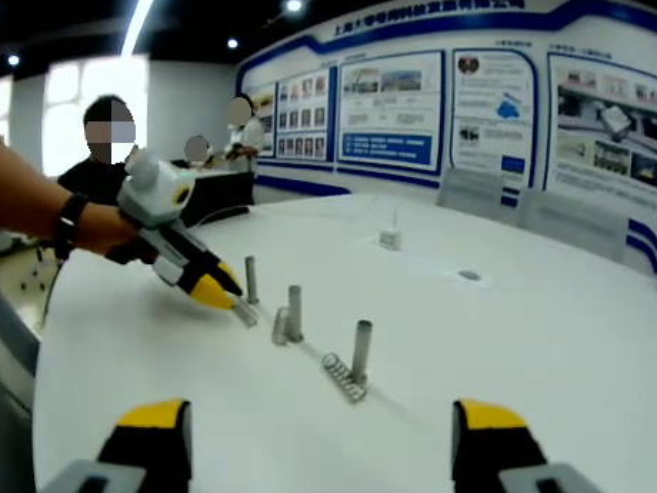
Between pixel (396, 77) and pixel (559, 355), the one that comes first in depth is pixel (559, 355).
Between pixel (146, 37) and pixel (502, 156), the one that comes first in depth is pixel (502, 156).
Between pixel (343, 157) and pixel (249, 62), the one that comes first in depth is pixel (343, 157).
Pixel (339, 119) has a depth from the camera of 289 cm.
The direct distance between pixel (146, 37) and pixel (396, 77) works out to 381 cm.
